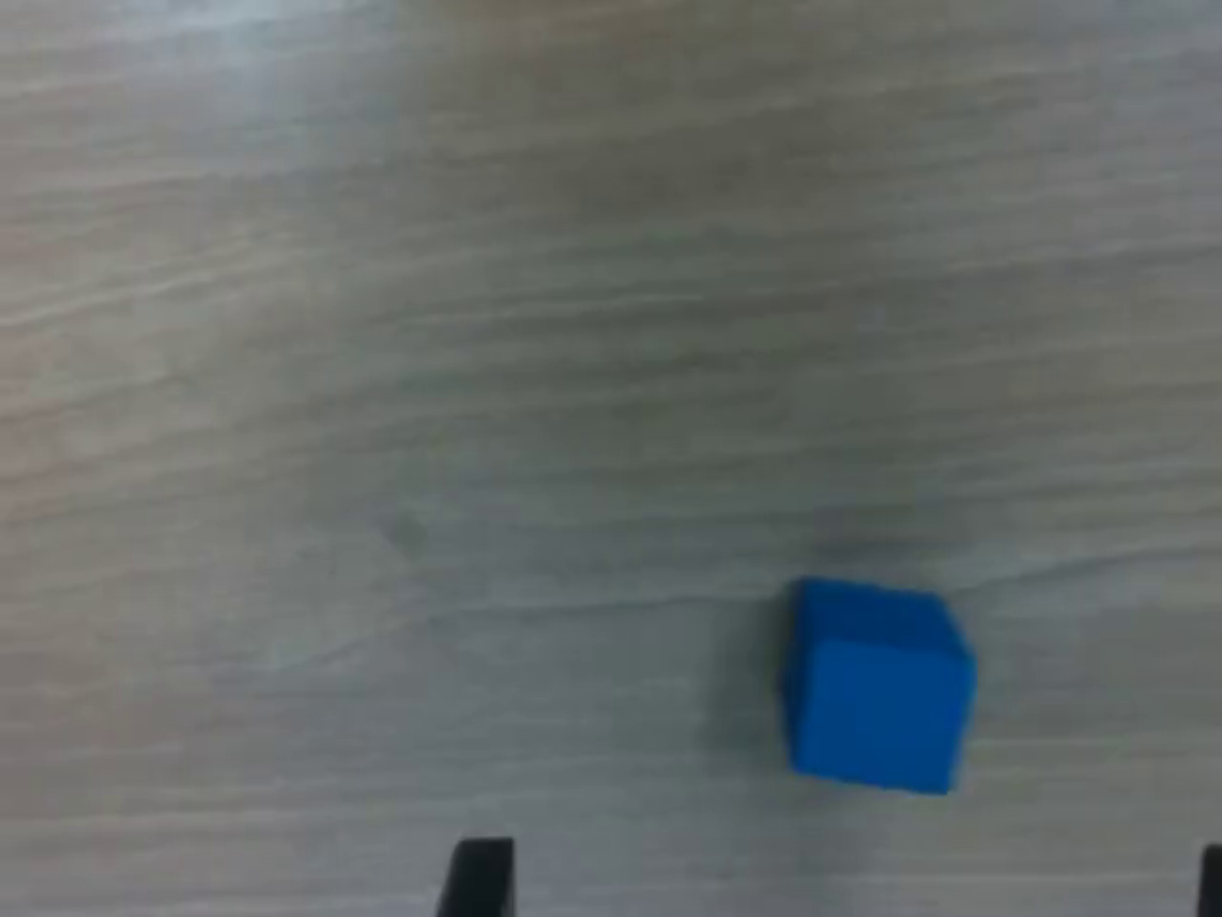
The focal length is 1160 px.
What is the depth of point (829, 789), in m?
0.221
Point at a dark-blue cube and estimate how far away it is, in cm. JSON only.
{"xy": [881, 673], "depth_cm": 18.6}
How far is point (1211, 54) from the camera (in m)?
0.182
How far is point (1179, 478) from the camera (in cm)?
20.1
